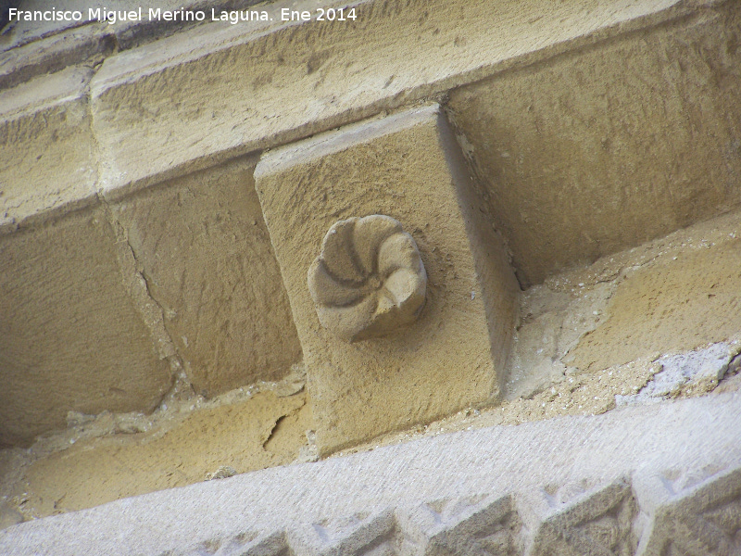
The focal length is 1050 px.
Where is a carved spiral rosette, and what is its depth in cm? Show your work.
Pixel: (367, 278)
Opposite edges: (353, 341), (382, 215)
Span in the image = sqrt((382 - 353)^2 + (341 - 215)^2) = 129 px
Physical span ≈ 13.8 cm
Distance = focal length * physical span / span in the image = 1050 * 13.8 / 129 = 112.3 cm
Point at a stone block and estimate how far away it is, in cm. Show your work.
Pixel: (449, 260)
Opposite edges: (360, 124), (421, 422)
Span in the image = sqrt((421 - 360)^2 + (422 - 124)^2) = 304 px
Physical span ≈ 33.4 cm
Distance = focal length * physical span / span in the image = 1050 * 33.4 / 304 = 115.4 cm
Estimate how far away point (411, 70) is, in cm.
122.3
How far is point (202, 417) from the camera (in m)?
1.318
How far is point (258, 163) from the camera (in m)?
1.224
